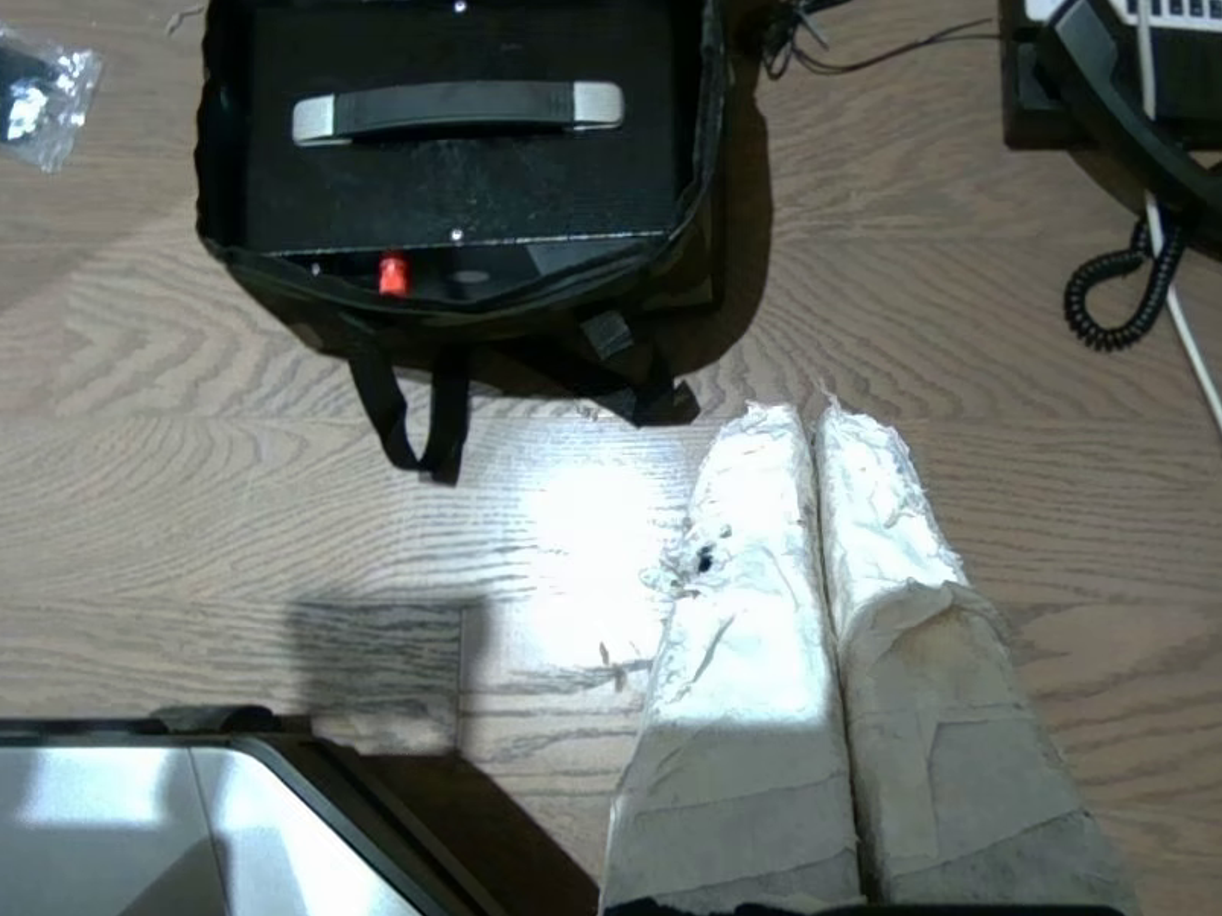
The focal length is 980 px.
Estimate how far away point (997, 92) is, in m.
0.754
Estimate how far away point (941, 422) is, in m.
0.709
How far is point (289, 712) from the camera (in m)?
0.684
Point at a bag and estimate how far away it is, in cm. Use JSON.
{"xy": [439, 288], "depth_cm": 59.3}
